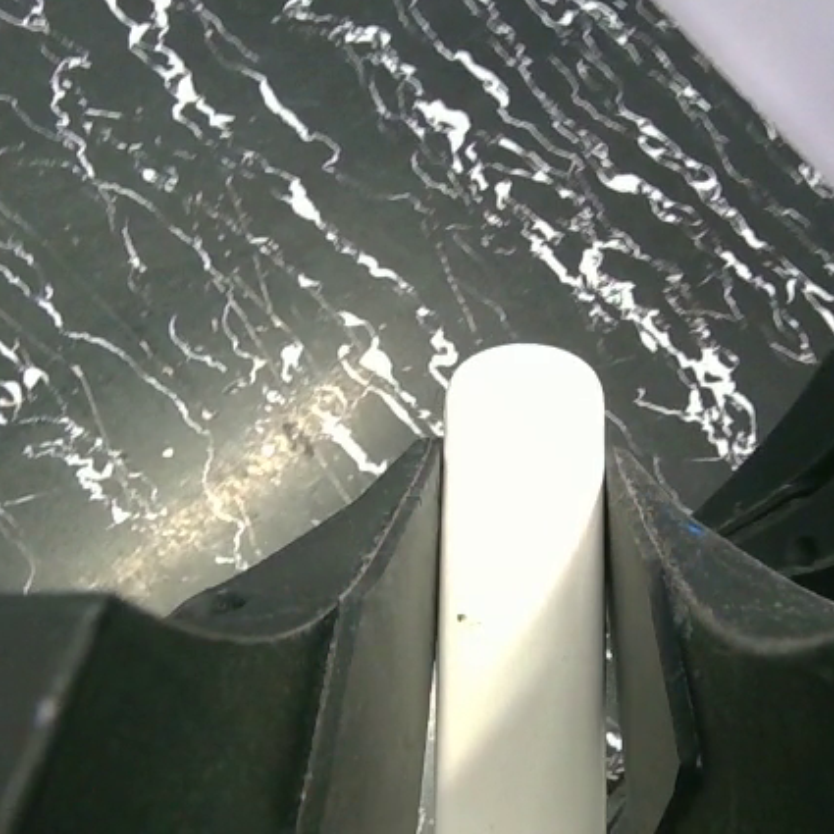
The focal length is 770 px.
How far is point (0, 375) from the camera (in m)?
0.371
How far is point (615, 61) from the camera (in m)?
0.620
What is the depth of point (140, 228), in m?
0.422
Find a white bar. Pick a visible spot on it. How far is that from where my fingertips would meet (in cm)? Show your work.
Where the fingertips would meet: pixel (523, 463), depth ≈ 14.9 cm
White bar: pixel (522, 440), depth ≈ 12.8 cm
Forward = object depth - fingertip depth = 12.8 - 14.9 = -2.1 cm
Right of the fingertips ≈ 0.0 cm
Down from the fingertips ≈ -0.6 cm
Distance = √(forward² + right² + down²) = √((-2.1)² + 0.0² + (-0.6)²) = 2.2 cm
